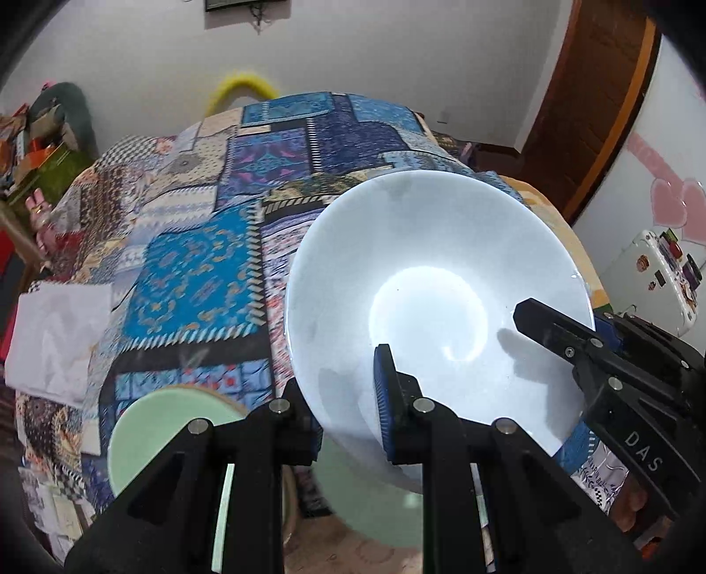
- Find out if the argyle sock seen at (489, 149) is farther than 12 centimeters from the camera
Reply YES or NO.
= not in frame
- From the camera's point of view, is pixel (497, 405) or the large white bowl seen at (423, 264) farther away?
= large white bowl seen at (423, 264)
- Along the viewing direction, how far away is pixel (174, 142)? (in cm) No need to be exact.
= 62
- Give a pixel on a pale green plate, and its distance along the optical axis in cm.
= (172, 424), 16 centimeters
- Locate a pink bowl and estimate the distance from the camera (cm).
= not visible
